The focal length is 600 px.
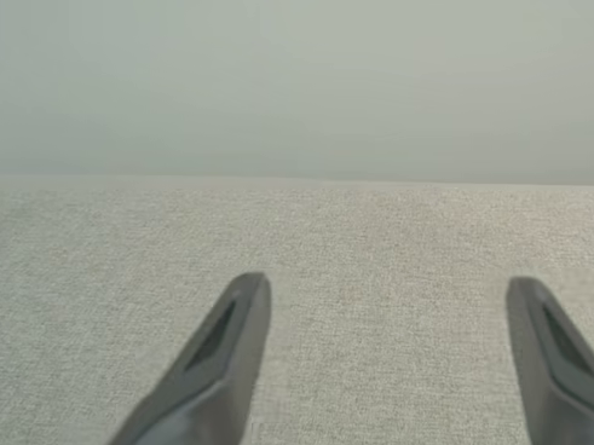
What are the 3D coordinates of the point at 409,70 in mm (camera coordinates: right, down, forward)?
(126, -170, 658)

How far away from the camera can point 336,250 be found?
1.340 feet

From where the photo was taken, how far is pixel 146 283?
0.394 meters

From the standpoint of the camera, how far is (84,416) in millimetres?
305

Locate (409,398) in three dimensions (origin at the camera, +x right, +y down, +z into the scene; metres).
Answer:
(0.056, 0.088, 0.292)

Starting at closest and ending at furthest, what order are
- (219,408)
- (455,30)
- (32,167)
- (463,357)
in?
(219,408) < (463,357) < (455,30) < (32,167)

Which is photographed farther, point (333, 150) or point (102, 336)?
point (333, 150)

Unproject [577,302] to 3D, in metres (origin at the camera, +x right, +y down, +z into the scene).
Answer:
(0.168, 0.048, 0.338)

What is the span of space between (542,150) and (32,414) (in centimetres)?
57.9

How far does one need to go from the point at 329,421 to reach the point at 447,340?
0.083 metres

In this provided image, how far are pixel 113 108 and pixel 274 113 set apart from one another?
0.214m

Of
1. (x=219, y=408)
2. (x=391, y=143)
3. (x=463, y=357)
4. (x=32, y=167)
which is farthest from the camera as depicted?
(x=32, y=167)

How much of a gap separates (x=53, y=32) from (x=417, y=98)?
0.443 metres

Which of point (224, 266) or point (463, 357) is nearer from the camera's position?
point (463, 357)

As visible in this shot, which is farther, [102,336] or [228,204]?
[228,204]

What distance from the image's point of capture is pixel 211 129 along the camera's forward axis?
2.526 feet

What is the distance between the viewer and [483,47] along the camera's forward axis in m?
0.623

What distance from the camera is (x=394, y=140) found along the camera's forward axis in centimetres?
71.0

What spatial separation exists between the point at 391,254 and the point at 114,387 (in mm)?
188

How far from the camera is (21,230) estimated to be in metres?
0.470

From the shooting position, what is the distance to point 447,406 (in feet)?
0.937

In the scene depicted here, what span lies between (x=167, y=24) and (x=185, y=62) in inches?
1.80

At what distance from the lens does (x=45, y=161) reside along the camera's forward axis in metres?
0.870
